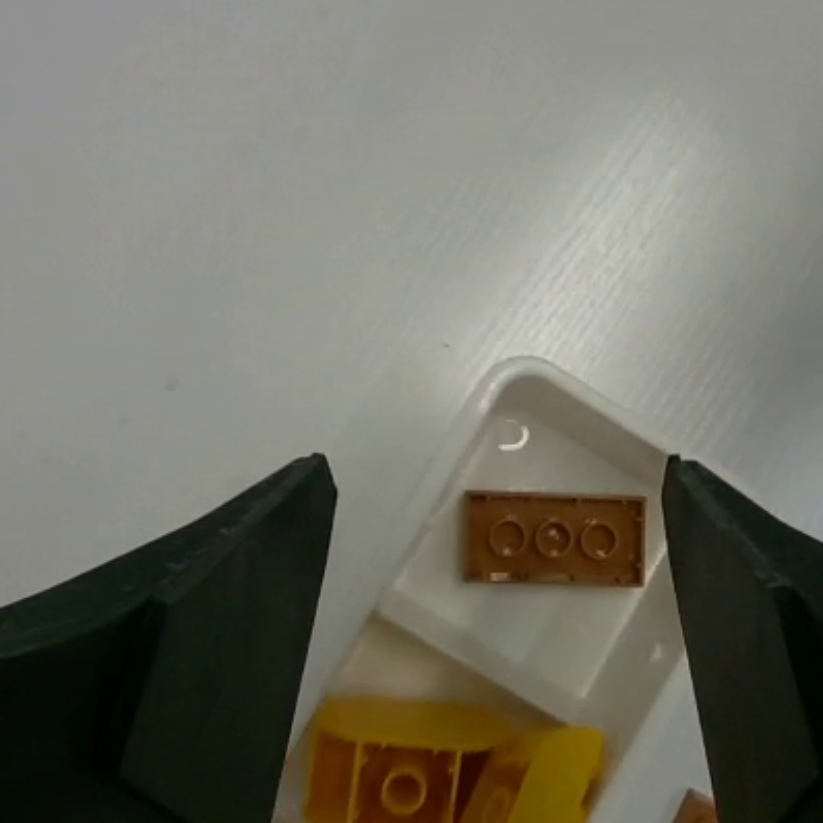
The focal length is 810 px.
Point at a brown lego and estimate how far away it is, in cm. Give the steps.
Location: (538, 538)
Edge pixels: (466, 535), (644, 542)
Span in the image = √((644 − 466)² + (542 − 535)²) = 178 px
True span ≈ 6.2 cm
Distance from the camera = focal length × true span / span in the image = 810 × 6.2 / 178 = 28.2 cm
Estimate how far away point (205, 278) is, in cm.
29.2
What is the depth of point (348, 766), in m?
0.24
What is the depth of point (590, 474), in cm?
29.5
